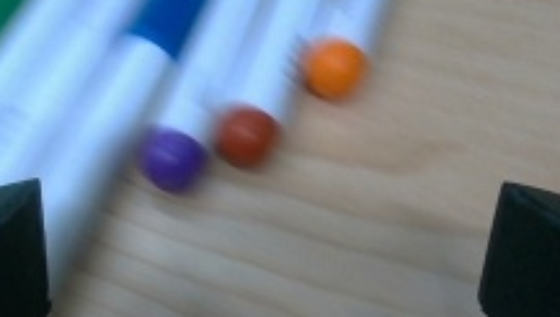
Need to know if pixel x=432, y=171 is further from the camera than pixel x=73, y=289. True or false?
=> true
Where along the depth axis is pixel x=514, y=104, counting from the camera? Use a full sentence.
=> The camera's distance to pixel x=514, y=104 comes out to 15.5 centimetres.
How far apart are pixel x=409, y=184 and pixel x=514, y=104 in real space, point to point? Use a full sentence.
=> The Euclidean distance from pixel x=409, y=184 to pixel x=514, y=104 measures 4.0 centimetres.
